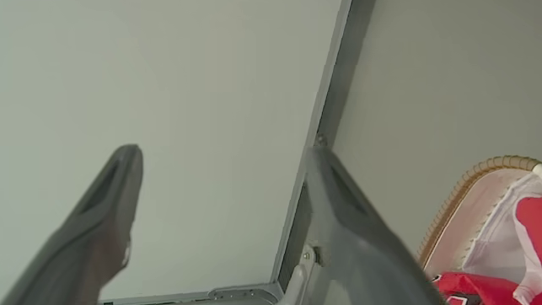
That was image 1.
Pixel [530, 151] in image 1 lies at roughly fifty-six centimetres from the camera.
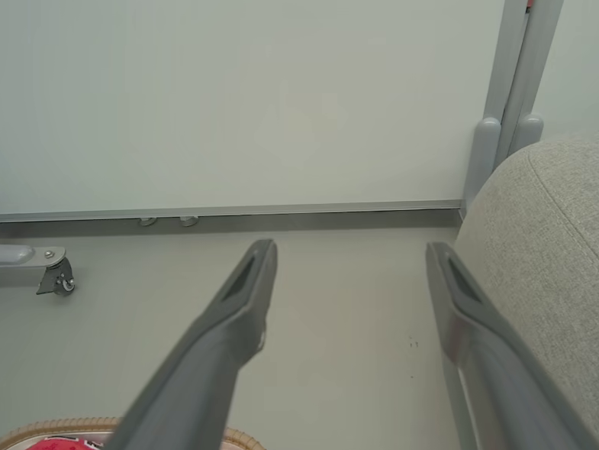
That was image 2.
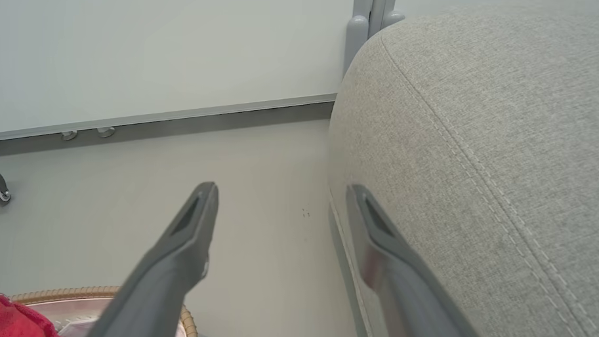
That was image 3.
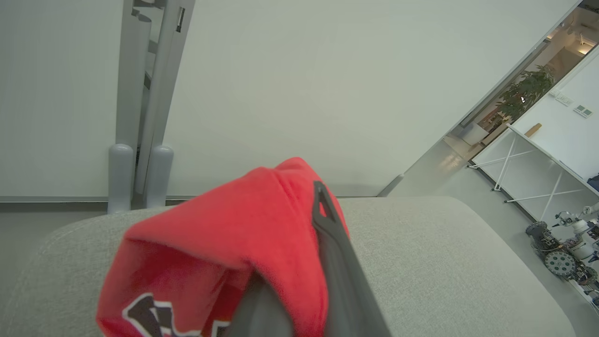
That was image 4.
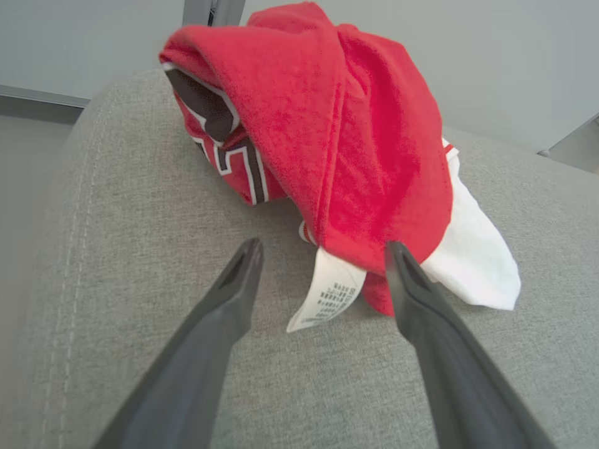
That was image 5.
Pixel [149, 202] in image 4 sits fifty-five centimetres from the camera.
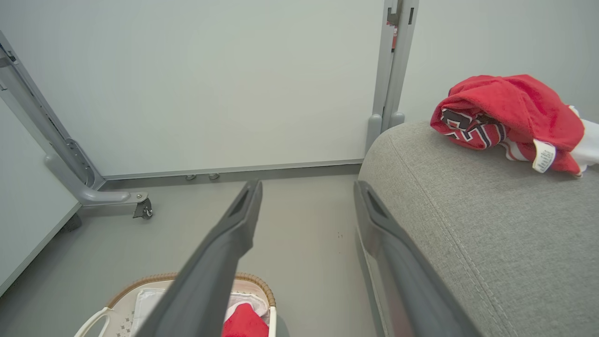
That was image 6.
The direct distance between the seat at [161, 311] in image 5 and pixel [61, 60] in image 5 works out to fifty-four centimetres.
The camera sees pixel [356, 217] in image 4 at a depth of forty-two centimetres.
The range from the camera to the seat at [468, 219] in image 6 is twenty-five centimetres.
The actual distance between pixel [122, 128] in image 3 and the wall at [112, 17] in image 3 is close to thirty-two centimetres.
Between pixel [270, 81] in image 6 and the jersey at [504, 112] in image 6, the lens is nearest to the jersey at [504, 112] in image 6.
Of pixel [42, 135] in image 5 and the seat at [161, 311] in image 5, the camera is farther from pixel [42, 135] in image 5.
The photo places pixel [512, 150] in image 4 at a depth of two hundred fifty centimetres.
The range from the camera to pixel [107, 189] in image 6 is ninety-three centimetres.
